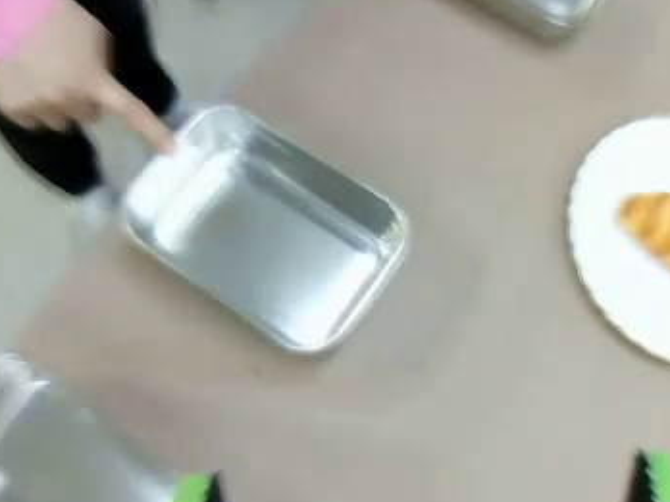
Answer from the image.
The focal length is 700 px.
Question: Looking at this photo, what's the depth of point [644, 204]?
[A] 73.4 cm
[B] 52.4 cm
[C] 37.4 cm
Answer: B

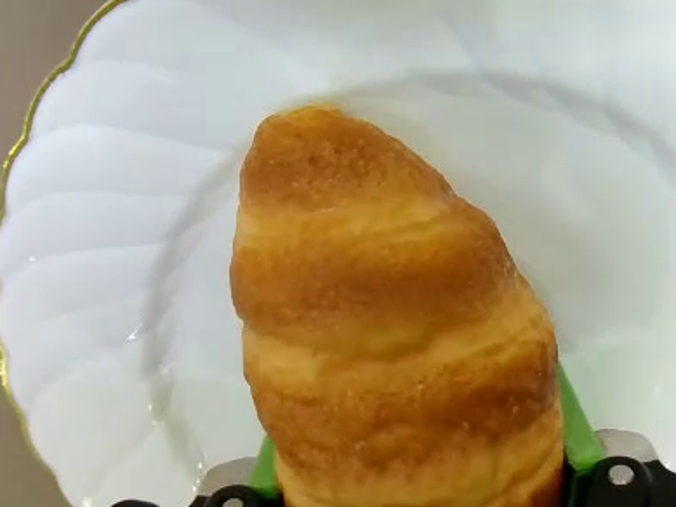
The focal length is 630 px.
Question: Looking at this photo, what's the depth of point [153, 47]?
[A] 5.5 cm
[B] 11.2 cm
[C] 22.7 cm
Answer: B

